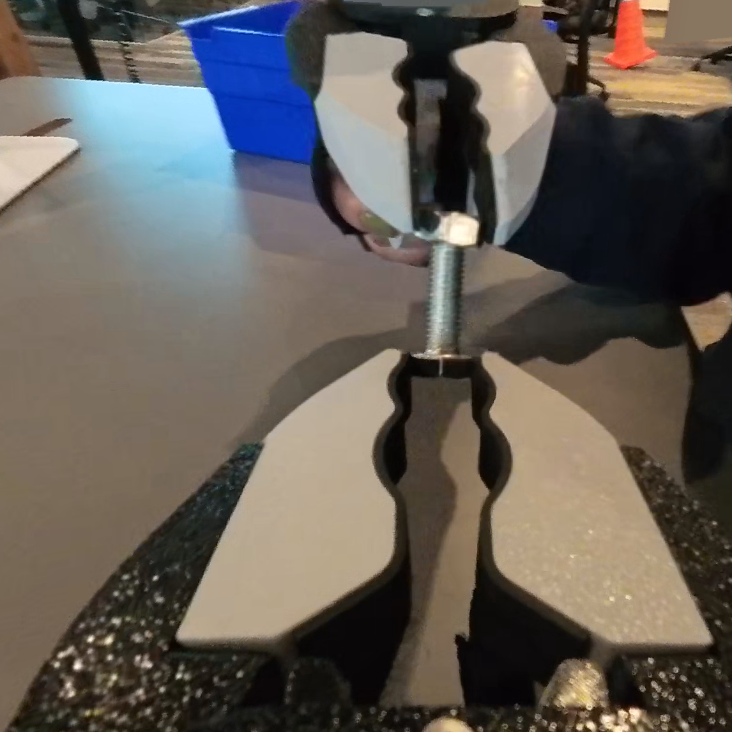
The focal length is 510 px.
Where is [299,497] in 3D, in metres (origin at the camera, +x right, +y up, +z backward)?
(-0.010, -0.022, -0.085)

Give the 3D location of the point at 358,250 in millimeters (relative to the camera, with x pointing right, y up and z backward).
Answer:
(-3, 83, -387)

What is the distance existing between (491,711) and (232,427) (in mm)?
221

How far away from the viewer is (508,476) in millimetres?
85

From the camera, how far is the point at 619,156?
26.2 centimetres

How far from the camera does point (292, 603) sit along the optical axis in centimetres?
6.8

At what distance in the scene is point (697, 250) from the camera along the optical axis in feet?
0.874

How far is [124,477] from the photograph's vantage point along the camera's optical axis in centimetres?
23.9

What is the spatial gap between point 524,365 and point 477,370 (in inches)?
6.84

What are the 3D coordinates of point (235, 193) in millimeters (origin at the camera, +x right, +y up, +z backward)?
(-107, 145, -470)

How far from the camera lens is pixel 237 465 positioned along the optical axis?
0.093 metres

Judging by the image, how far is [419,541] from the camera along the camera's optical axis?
202mm

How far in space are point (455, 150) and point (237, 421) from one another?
6.23 inches

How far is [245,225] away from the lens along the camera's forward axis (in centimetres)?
42.2

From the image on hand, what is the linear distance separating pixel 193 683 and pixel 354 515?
0.030 meters

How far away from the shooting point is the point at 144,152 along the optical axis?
551mm

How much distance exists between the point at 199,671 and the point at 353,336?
25.2 cm
